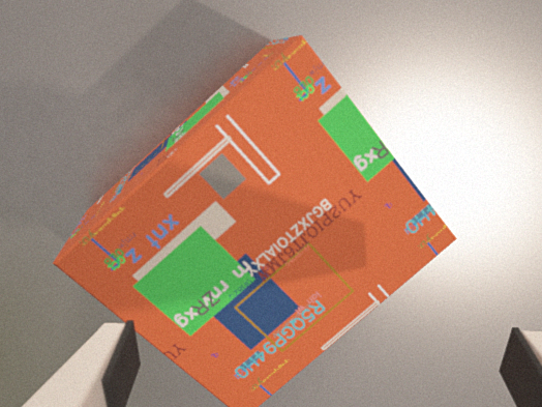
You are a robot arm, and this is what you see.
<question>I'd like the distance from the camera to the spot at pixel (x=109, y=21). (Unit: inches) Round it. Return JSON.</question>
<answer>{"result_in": 7}</answer>
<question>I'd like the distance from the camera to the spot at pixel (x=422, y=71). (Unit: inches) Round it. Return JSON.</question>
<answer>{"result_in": 8}</answer>
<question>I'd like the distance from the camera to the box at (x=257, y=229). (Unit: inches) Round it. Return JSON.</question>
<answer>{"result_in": 6}</answer>
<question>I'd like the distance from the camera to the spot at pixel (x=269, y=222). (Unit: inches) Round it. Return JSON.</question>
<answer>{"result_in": 6}</answer>
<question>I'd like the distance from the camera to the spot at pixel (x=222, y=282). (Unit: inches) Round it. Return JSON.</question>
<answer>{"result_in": 6}</answer>
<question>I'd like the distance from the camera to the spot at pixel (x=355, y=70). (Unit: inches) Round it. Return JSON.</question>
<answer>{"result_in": 7}</answer>
